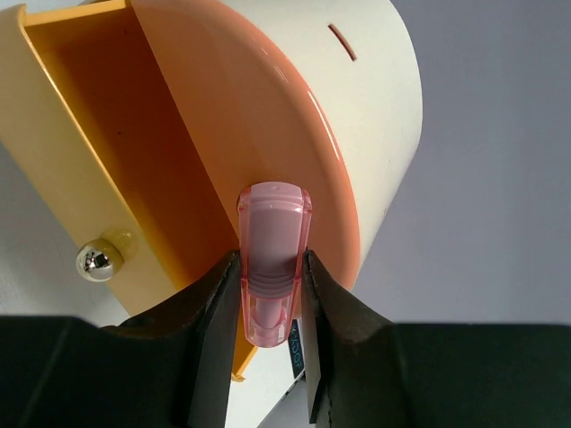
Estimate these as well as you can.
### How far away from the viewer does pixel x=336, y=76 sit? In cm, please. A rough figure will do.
Approx. 17 centimetres.

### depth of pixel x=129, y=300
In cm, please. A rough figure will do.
Approx. 22 centimetres.

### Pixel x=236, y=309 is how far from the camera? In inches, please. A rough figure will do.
Approx. 5 inches.

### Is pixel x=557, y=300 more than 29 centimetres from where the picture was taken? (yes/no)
Yes.

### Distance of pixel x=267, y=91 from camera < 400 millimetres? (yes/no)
Yes.

